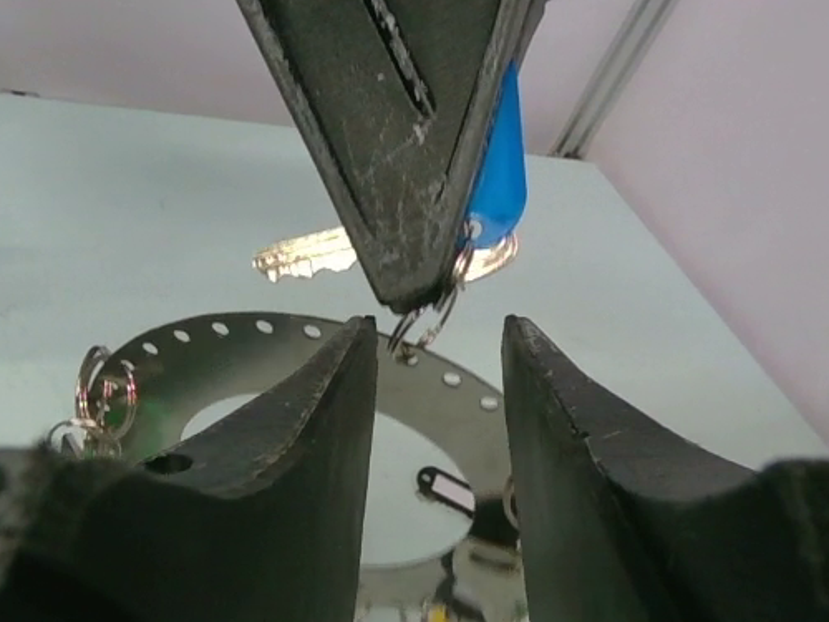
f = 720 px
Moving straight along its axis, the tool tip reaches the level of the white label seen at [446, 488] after 3.5 inches.
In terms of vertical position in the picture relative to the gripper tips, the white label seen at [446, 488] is further down.
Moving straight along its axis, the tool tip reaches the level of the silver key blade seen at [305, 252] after 0.5 inches.
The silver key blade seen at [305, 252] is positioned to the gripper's left.
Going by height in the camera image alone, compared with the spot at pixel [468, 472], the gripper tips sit higher.
